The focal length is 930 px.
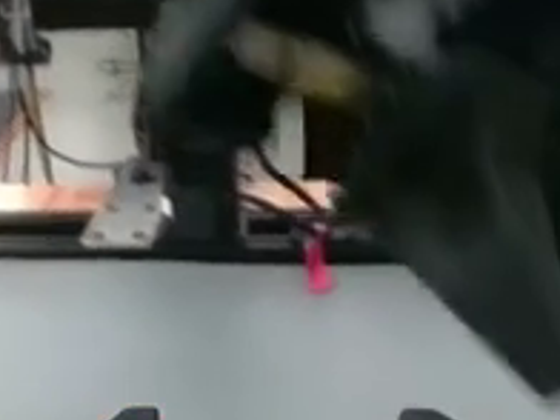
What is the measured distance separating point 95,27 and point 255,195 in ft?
1.429

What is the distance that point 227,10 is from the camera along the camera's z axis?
207 millimetres

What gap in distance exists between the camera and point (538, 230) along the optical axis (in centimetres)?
21.5

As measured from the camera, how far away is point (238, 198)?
668 millimetres

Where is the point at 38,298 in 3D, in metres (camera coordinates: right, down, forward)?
(-0.162, 0.059, 0.605)

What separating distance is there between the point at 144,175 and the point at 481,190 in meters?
0.576

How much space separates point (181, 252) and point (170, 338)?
0.355ft

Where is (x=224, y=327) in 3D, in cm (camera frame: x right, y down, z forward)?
(-3.5, 7.3, 56.8)

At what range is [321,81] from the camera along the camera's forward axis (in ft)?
0.739

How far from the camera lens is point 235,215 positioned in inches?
25.94

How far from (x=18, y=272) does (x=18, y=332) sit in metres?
0.084

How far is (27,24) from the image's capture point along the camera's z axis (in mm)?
1073

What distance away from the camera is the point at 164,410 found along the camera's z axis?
1.600 feet

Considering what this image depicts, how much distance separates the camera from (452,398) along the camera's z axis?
0.498 metres

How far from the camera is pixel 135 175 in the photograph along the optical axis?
2.531 ft

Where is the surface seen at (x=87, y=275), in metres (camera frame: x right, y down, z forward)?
(-0.134, 0.046, 0.631)

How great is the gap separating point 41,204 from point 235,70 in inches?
21.35
